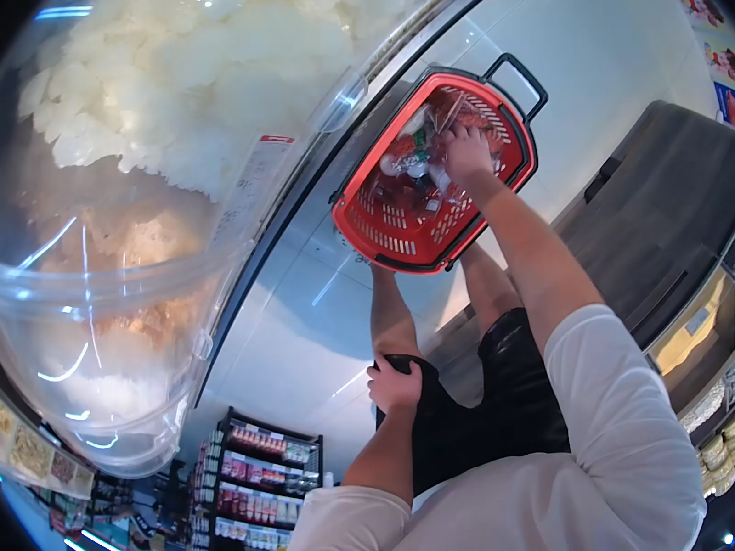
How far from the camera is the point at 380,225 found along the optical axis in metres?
0.780

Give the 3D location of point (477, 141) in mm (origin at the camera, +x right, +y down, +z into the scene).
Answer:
(202, -251, 455)

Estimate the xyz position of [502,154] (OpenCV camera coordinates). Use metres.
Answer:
(0.329, -0.301, 0.595)

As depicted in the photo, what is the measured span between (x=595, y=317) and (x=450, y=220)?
552 millimetres

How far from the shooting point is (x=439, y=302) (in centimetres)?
124.0

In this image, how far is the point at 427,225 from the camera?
78.9 cm

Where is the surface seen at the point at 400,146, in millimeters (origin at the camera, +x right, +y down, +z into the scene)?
(77, -311, 628)

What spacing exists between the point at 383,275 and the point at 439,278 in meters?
0.354

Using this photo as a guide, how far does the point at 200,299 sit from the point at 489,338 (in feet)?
1.807

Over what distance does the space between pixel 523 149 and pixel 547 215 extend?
59.8 cm

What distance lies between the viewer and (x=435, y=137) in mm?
585

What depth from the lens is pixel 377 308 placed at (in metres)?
0.828

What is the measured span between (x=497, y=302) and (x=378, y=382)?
329mm

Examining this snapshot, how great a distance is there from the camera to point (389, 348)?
0.646m

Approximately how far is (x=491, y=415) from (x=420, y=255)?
1.411 feet

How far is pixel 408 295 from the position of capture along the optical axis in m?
1.178

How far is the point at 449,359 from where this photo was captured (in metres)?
1.185

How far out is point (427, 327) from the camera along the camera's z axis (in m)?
1.285
